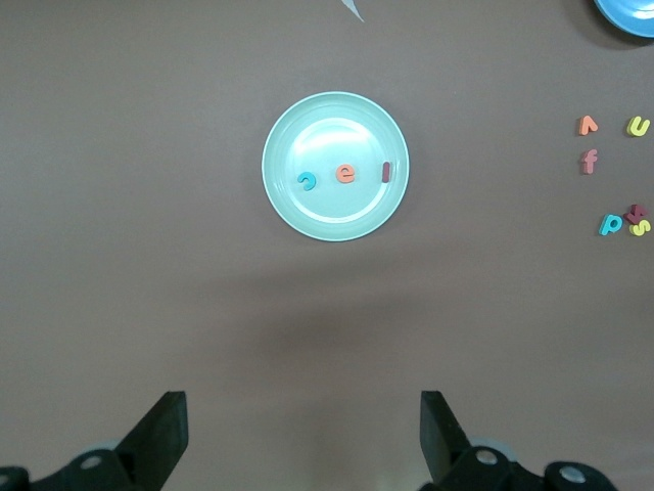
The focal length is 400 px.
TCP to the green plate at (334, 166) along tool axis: 39.8 centimeters
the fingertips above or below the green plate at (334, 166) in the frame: below
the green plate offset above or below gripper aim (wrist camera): up 14.4 centimeters
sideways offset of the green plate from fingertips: right 1.6 centimeters
